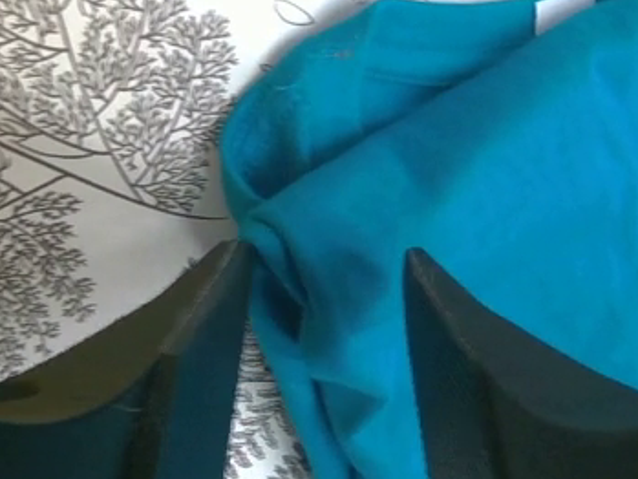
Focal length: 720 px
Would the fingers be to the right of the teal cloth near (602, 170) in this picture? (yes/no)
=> no
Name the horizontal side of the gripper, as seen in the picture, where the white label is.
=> right
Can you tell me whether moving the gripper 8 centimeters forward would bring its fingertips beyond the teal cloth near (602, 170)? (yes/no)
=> yes
